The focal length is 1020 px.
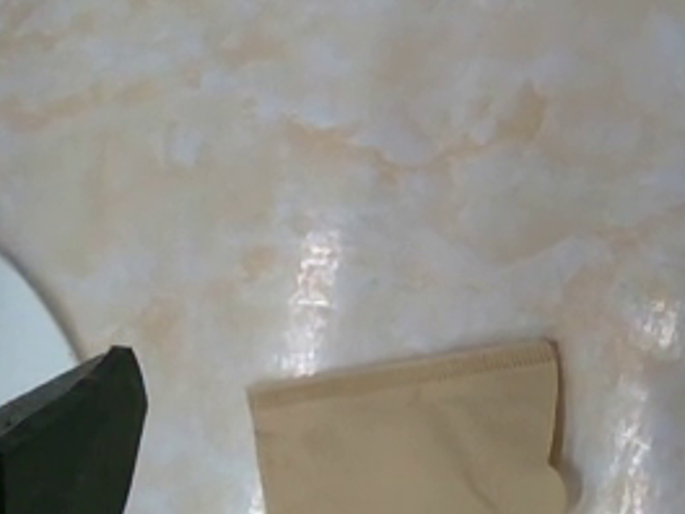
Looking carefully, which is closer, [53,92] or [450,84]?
[450,84]

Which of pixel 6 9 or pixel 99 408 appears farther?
pixel 6 9

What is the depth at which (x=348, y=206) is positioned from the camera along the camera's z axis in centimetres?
36.2

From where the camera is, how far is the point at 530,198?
0.330 meters

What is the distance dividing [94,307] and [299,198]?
3.87 inches

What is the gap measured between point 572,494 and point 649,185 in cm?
10.0

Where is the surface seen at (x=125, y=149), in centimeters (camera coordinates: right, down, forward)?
(-8.3, -4.2, 40.9)

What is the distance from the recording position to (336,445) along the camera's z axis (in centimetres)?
35.5

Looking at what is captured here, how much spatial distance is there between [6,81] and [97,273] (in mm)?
97

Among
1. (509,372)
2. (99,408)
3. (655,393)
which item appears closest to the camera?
(99,408)

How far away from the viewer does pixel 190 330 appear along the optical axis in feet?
1.275

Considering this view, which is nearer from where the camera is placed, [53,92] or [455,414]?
[455,414]

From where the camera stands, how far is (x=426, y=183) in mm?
348

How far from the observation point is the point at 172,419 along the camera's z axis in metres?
0.389

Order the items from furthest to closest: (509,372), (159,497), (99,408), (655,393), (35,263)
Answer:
(35,263) → (159,497) → (509,372) → (655,393) → (99,408)

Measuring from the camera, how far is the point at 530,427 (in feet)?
1.054

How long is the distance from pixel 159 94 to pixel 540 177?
0.522 feet

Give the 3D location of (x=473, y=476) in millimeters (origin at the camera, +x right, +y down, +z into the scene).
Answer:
(43, 71, 329)

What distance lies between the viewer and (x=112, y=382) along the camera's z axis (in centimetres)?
14.1

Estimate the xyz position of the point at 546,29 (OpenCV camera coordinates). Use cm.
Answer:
(6.8, -7.6, 33.2)

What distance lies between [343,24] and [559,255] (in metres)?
0.117

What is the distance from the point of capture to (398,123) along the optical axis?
355 mm
